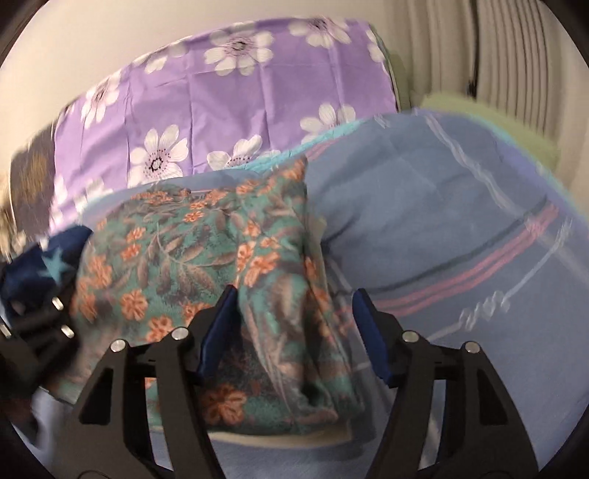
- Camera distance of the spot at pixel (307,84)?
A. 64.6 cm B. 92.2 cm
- A
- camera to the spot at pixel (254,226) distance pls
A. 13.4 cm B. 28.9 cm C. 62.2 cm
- A
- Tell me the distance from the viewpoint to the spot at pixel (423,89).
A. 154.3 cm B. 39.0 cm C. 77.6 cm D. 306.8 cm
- C
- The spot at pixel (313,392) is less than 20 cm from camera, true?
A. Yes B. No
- A
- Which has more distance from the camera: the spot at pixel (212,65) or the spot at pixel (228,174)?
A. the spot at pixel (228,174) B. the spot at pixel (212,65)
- B
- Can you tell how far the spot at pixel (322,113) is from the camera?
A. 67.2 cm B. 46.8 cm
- A
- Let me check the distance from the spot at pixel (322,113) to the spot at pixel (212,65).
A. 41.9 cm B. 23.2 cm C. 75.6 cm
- A
